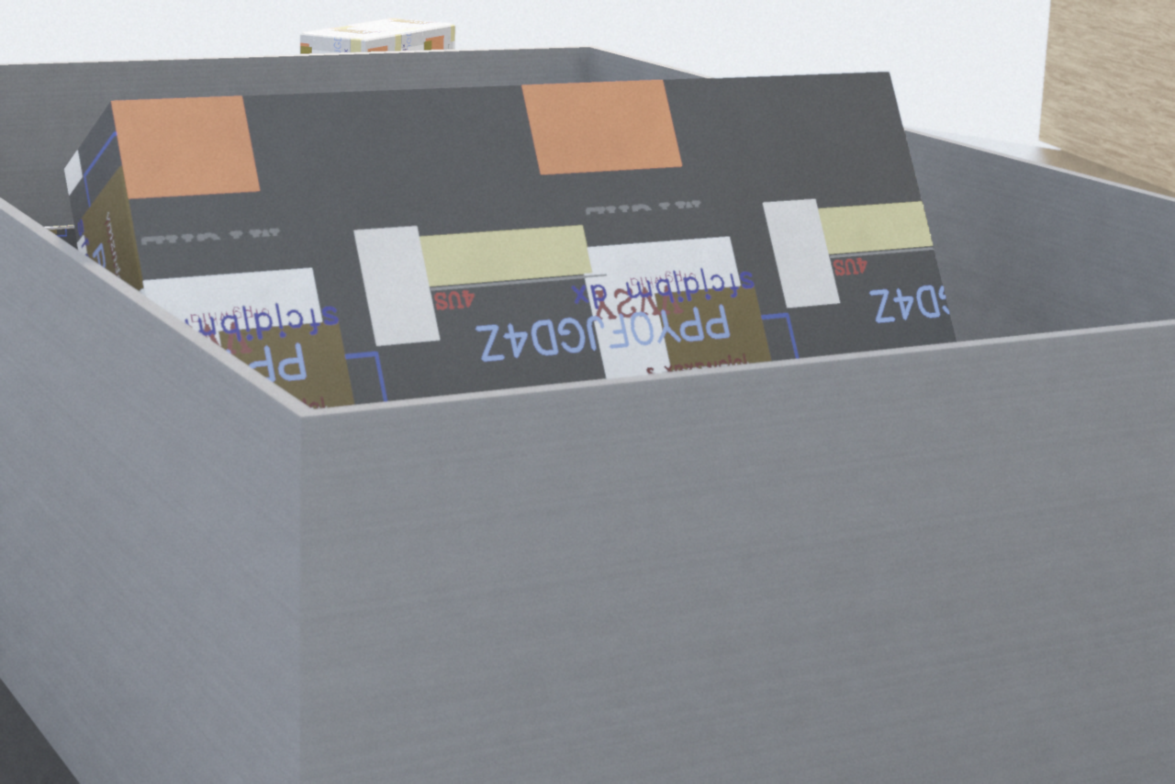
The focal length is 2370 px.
measured depth of the spot at pixel (657, 392)	59.1 centimetres
depth reading for the spot at pixel (1161, 188)	550.3 centimetres
closer to viewer the spot at pixel (616, 335) vs the spot at pixel (541, 779)	the spot at pixel (541, 779)
the spot at pixel (656, 74) depth estimate	117.4 centimetres
measured depth of the spot at pixel (513, 117)	82.2 centimetres
sensor-to-spot at pixel (401, 288) distance	78.5 centimetres
